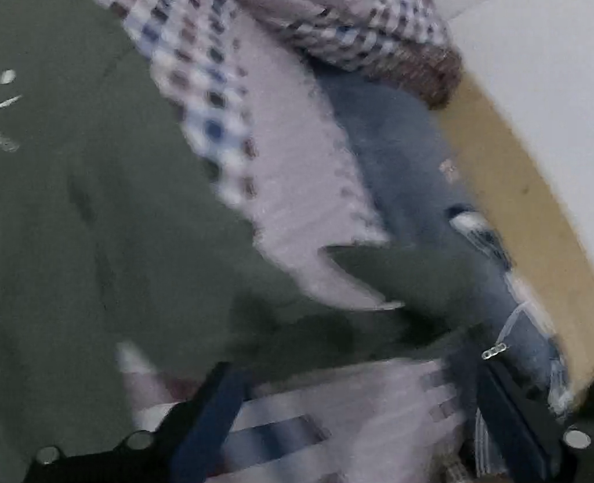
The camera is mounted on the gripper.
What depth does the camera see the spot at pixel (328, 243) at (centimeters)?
46.3
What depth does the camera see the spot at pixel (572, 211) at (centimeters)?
75.0
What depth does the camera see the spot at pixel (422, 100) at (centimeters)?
93.6
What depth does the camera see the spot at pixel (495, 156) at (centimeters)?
87.6
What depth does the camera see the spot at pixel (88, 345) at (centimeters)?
16.7
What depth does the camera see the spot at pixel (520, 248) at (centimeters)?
77.4
